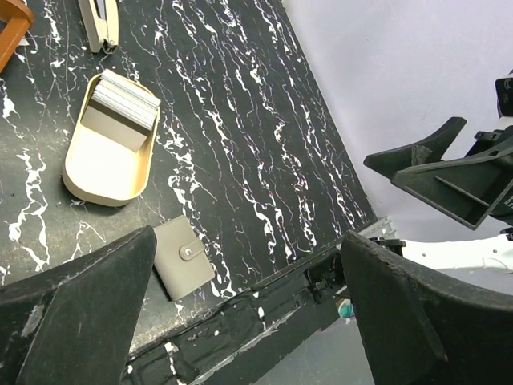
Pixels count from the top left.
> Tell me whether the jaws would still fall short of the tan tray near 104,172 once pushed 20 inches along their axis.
no
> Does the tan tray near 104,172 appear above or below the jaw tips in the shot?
above
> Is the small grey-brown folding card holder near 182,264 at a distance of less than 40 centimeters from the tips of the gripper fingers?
yes
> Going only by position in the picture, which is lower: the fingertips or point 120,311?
point 120,311
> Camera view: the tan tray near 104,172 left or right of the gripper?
left
